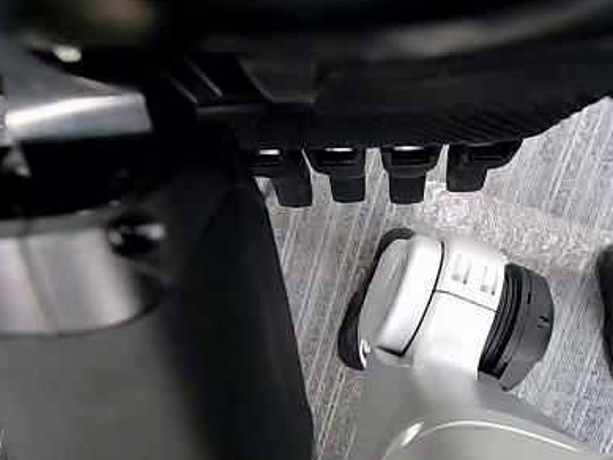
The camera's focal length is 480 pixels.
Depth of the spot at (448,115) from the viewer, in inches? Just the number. 2.5
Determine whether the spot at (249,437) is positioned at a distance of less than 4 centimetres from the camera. no
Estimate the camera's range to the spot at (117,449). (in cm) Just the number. 5.1
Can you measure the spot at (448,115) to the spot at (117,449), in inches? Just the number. 2.2
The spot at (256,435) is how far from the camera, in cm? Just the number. 6.0
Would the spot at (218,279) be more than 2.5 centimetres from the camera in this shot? yes
